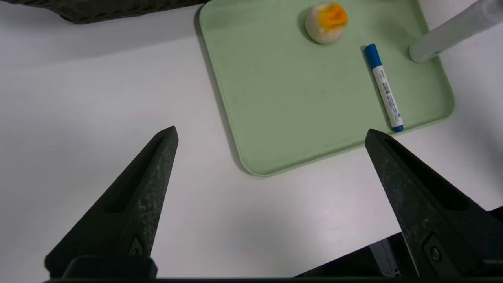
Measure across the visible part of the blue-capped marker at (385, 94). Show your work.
Physical size: about 14.6 cm
Endpoints: (368, 45), (399, 131)
Apparent size = sqrt((399 - 368)^2 + (131 - 45)^2) = 91 px
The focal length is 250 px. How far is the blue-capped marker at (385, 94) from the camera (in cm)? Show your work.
Depth = focal length * physical size / apparent size = 250 * 14.6 / 91 = 40.1 cm
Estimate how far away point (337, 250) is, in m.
0.36
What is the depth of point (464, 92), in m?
0.44
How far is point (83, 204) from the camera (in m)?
0.31
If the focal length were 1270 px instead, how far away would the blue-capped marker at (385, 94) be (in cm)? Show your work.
Depth = focal length * physical size / apparent size = 1270 * 14.6 / 91 = 203.8 cm
